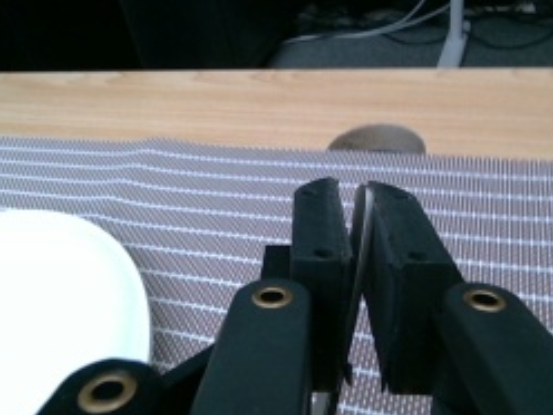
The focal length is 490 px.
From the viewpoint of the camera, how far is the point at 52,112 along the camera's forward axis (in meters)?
0.351

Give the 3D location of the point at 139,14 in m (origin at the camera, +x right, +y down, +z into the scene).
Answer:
(-0.385, -0.545, 1.372)

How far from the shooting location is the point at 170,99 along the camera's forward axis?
329mm

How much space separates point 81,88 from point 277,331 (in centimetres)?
35.8

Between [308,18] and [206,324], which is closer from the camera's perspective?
[206,324]

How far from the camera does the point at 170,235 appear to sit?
0.742ft

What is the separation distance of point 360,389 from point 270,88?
0.209 metres

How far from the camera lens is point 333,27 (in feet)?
5.977

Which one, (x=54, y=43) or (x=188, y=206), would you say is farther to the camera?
(x=54, y=43)

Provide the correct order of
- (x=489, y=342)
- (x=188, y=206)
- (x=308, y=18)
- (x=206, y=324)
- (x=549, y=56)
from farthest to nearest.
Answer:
(x=308, y=18) > (x=549, y=56) > (x=188, y=206) > (x=206, y=324) > (x=489, y=342)

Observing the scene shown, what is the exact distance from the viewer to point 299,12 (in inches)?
72.68

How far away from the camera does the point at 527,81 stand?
25.5 centimetres

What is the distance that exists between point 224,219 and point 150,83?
0.563ft

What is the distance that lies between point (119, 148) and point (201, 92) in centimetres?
6.7

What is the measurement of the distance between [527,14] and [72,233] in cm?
179.0

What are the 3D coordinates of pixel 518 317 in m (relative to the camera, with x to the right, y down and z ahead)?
(0.033, 0.015, 0.064)

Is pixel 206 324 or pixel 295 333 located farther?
pixel 206 324

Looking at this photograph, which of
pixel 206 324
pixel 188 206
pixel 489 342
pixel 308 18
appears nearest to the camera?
pixel 489 342

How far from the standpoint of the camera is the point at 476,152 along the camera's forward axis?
0.730 ft

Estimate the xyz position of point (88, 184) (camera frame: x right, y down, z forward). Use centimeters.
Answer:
(-10.3, -1.3, 27.3)

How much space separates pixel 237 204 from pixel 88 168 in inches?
4.17

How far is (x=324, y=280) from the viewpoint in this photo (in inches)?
2.99

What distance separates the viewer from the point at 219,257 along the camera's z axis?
0.209 metres
